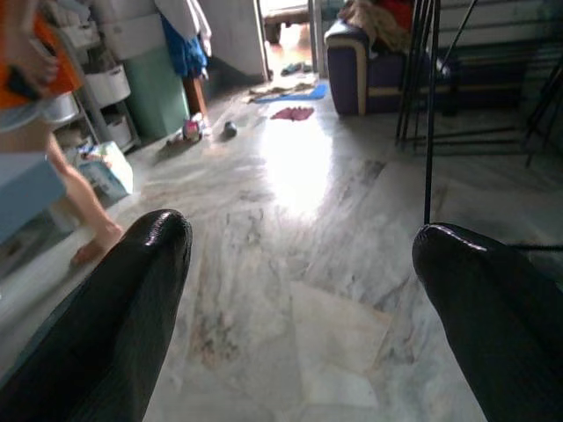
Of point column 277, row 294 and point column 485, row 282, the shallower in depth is point column 485, row 282.
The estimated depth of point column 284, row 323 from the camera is 101.5 cm.
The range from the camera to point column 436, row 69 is 104.6 cm.
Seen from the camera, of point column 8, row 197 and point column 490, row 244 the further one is point column 8, row 197.
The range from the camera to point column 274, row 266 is 120.9 cm.
